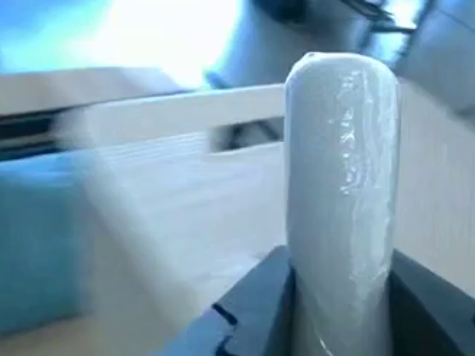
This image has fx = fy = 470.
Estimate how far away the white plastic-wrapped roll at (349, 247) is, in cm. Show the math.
Actual span ≈ 2.0 cm
Opposite edges: (288, 247), (391, 247)
Apparent span = 391 − 288 = 103 px
Distance = focal length × actual span / apparent span = 470 × 2.0 / 103 = 9.1 cm
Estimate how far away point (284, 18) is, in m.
3.401
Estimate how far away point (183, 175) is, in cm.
33.3
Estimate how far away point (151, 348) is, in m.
0.235
